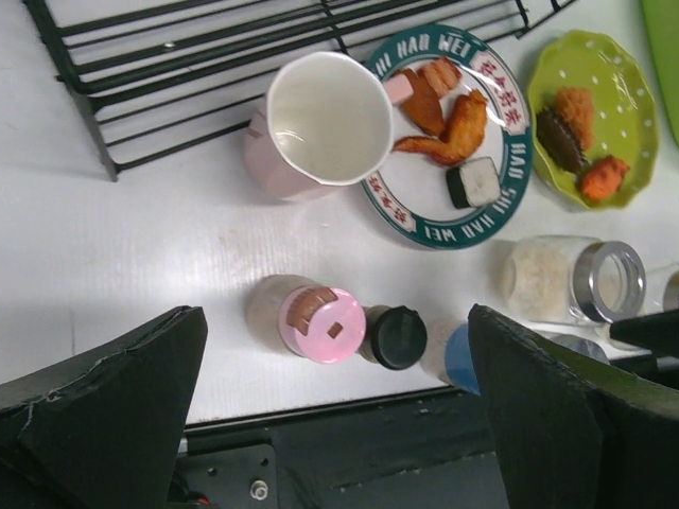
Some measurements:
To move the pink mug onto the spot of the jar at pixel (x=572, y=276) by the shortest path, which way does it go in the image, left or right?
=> Right
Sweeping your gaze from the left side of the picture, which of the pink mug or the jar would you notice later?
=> The jar
